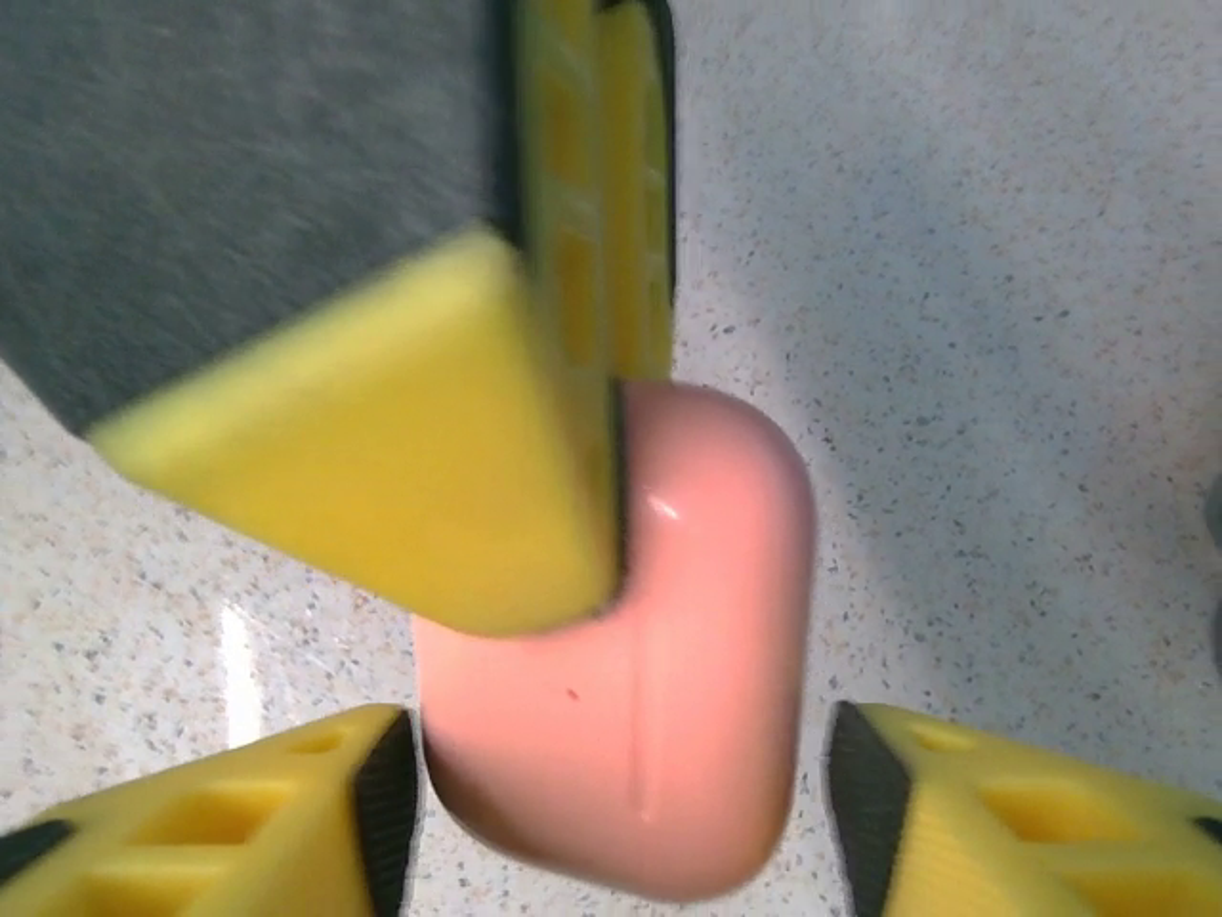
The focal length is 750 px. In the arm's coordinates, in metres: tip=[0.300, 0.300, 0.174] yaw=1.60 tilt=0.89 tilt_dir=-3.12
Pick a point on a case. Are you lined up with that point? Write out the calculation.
Case: at (650, 765)
Where the gripper would land if lowered straight down: (624, 744)
Gap right in the picture ≈ 0.002 m
Gap up in the picture ≈ -0.004 m
Picture right, in the arm's axes = (cos(yaw), sin(yaw)) = (cos(1.60), sin(1.60)) = (-0.029, 1.000)
Picture up, in the arm's axes = (-sin(yaw), cos(yaw)) = (-1.000, -0.029)
Move = gap right * picture right + gap up * picture up = 0.002 * (-0.029, 1.000) + (-0.004) * (-1.000, -0.029) = (0.004, 0.002) m
Goal = tip + move = (0.300, 0.300) + (0.004, 0.002) = (0.304, 0.302) m
Distance to move = sqrt(0.004^2 + 0.002^2) = 0.004 m
Lined up (within 0.02 m)? 0.004 < 0.02, so yes
